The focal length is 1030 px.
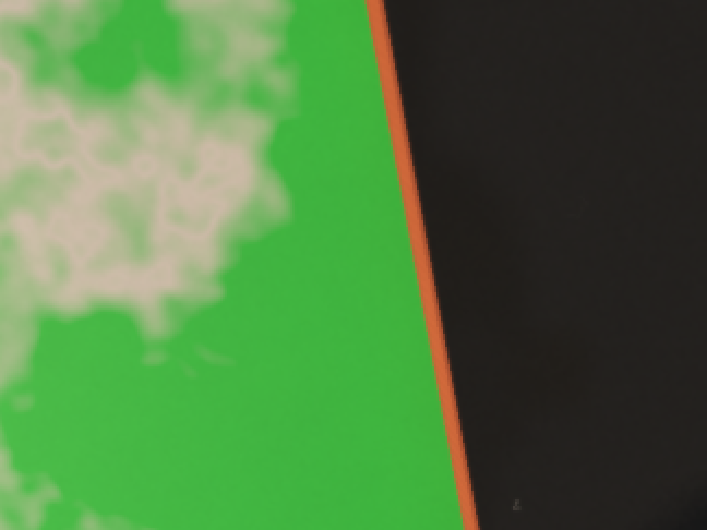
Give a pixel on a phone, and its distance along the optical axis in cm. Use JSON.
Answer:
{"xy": [697, 234], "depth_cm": 12.1}

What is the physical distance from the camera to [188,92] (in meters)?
0.127

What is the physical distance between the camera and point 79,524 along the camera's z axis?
0.481 feet

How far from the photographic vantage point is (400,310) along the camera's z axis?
0.134m

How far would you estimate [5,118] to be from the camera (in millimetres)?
129
